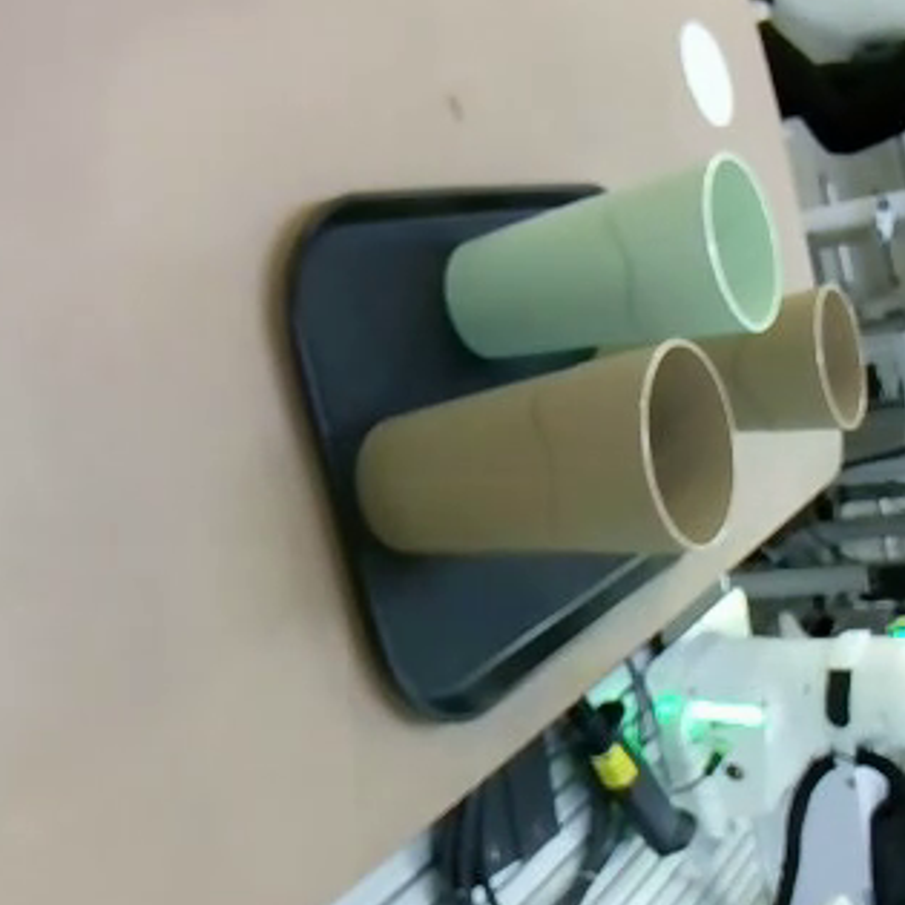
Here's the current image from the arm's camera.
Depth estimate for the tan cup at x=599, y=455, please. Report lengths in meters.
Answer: The camera is 0.395 m from the tan cup at x=599, y=455.
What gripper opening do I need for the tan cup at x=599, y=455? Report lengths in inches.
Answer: 2.8 in wide.
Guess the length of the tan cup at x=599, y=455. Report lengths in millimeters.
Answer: That's around 167 mm.
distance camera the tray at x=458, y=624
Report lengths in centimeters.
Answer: The depth is 53.5 cm.
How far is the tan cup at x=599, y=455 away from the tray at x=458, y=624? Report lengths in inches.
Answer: 6.7 in
